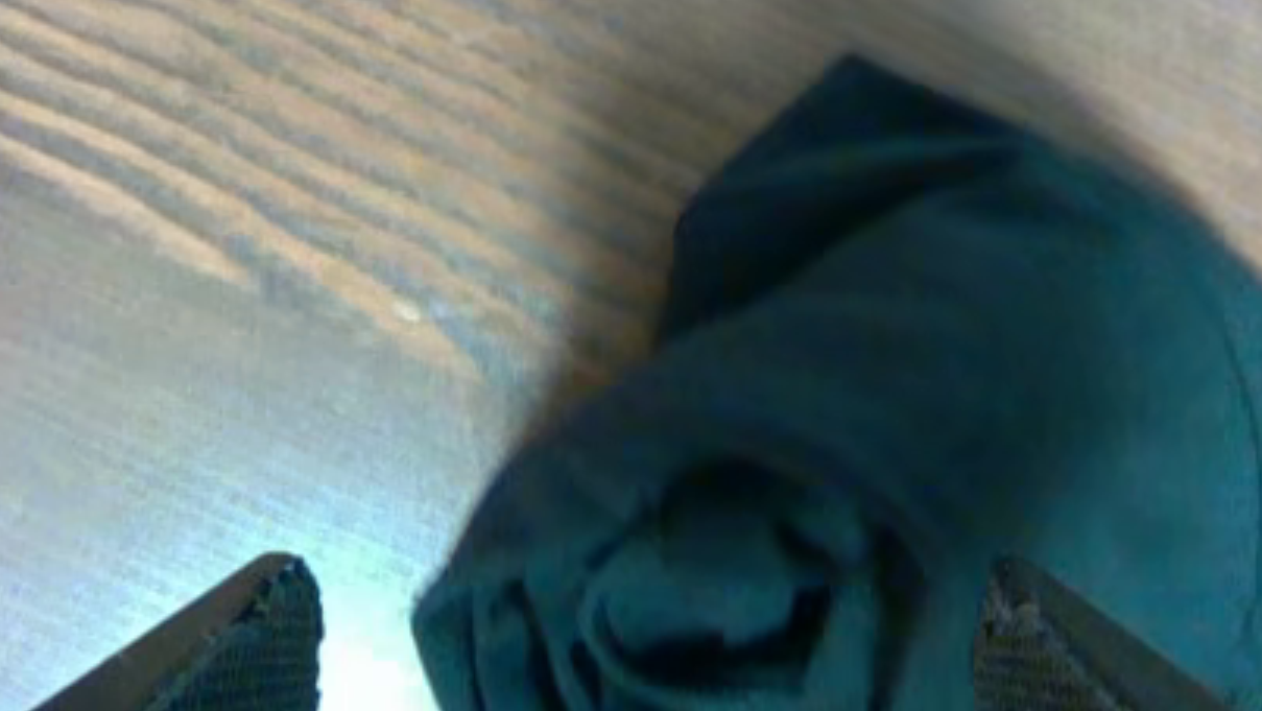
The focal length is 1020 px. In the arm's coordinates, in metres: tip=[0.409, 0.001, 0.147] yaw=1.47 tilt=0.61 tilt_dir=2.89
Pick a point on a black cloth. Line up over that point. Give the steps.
Black cloth: pixel (981, 371)
Spot straight below the gripper: (561, 481)
Offset right in the picture: about 0.096 m
Offset up in the picture: about 0.027 m
Picture right, in the arm's axes = (cos(yaw), sin(yaw)) = (cos(1.47), sin(1.47)) = (0.101, 0.995)
Picture up, in the arm's axes = (-sin(yaw), cos(yaw)) = (-0.995, 0.101)
Move = offset right * picture right + offset up * picture up = 0.096 * (0.101, 0.995) + 0.027 * (-0.995, 0.101) = (-0.017, 0.098) m
New position = tip + move = (0.409, 0.001) + (-0.017, 0.098) = (0.392, 0.099) m
Length of the move = sqrt((-0.017)^2 + 0.098^2) = 0.099 m
Lined up already (within 0.02 m)? 0.099 >= 0.02, so no
